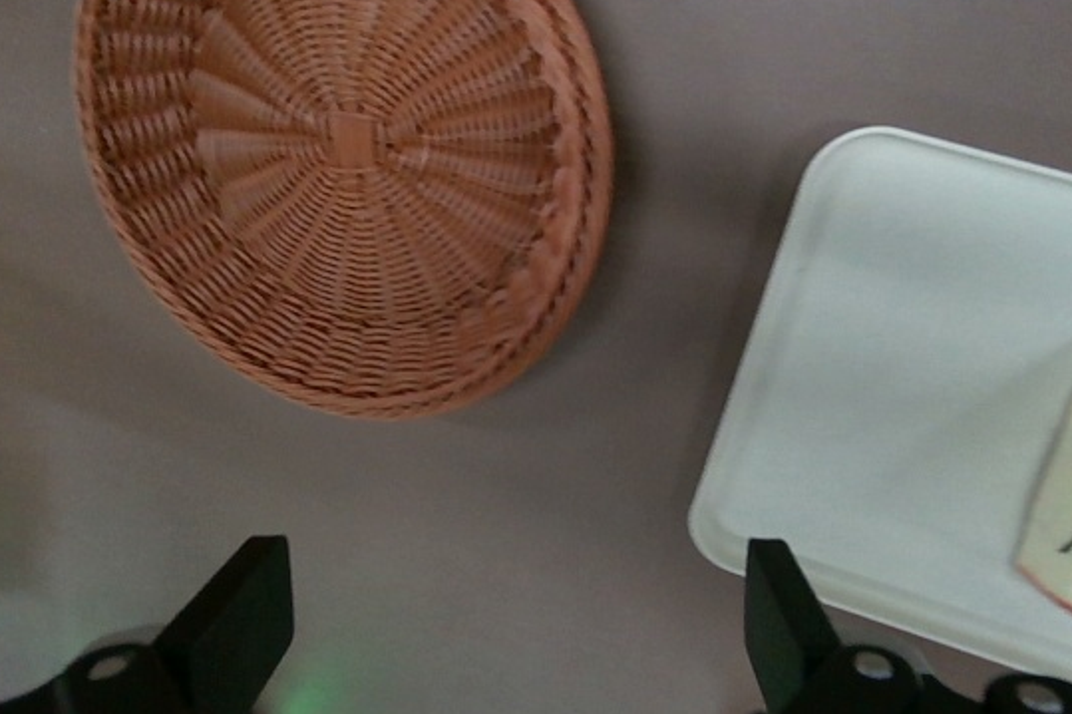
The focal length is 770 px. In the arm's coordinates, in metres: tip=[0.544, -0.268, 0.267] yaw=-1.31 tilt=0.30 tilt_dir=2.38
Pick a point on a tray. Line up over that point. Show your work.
Tray: at (895, 351)
Going straight down, the gripper lands at: (681, 245)
Error right in the picture ≈ 0.112 m
Error up in the picture ≈ -0.050 m
Picture right, in the arm's axes = (cos(yaw), sin(yaw)) = (cos(-1.31), sin(-1.31)) = (0.258, -0.966)
Picture up, in the arm's axes = (-sin(yaw), cos(yaw)) = (0.966, 0.258)
Move = error right × picture right + error up × picture up = 0.112 × (0.258, -0.966) + (-0.050) × (0.966, 0.258) = (-0.019, -0.121) m
Goal = tip + move = (0.544, -0.268) + (-0.019, -0.121) = (0.525, -0.389) m
Length of the move = √((-0.019)² + (-0.121)²) = 0.122 m
Lined up to begin with (within 0.02 m)? 0.122 ≥ 0.02, so no
